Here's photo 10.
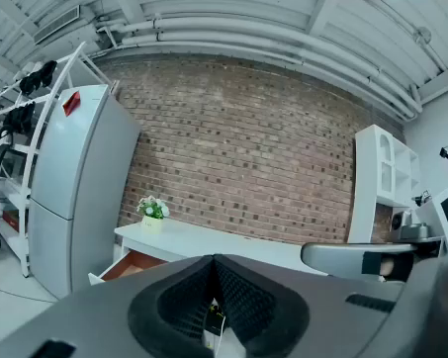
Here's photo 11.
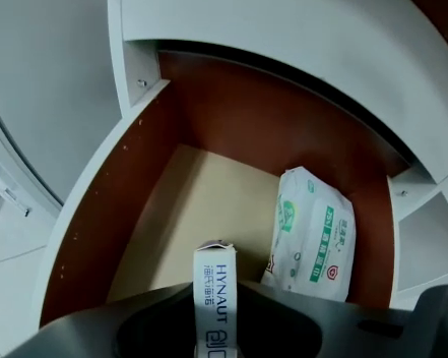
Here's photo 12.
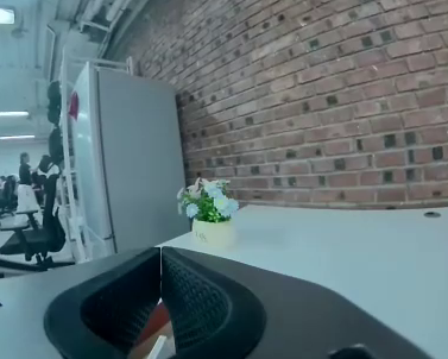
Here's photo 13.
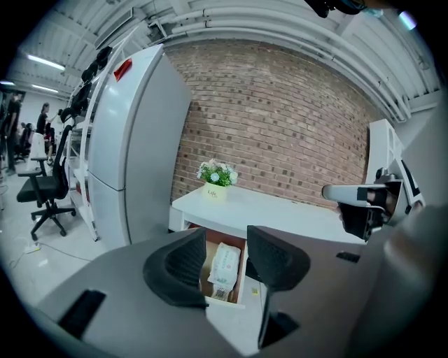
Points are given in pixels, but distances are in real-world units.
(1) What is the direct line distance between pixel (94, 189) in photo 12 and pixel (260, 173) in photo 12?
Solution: The 3D distance between pixel (94, 189) in photo 12 and pixel (260, 173) in photo 12 comes to 77 centimeters.
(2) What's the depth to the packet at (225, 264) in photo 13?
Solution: Measured from the camera, the packet at (225, 264) in photo 13 is 36 centimeters away.
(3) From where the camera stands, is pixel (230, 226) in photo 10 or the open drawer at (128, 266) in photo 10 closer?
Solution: When pixel (230, 226) in photo 10 and the open drawer at (128, 266) in photo 10 are compared by distance to the camera, the closer is the open drawer at (128, 266) in photo 10.
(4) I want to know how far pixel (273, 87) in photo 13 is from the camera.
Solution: Seen from the camera, pixel (273, 87) in photo 13 lies at a depth of 76 centimeters.
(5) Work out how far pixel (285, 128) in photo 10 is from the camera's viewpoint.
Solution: The camera is separated from pixel (285, 128) in photo 10 by 132 centimeters.
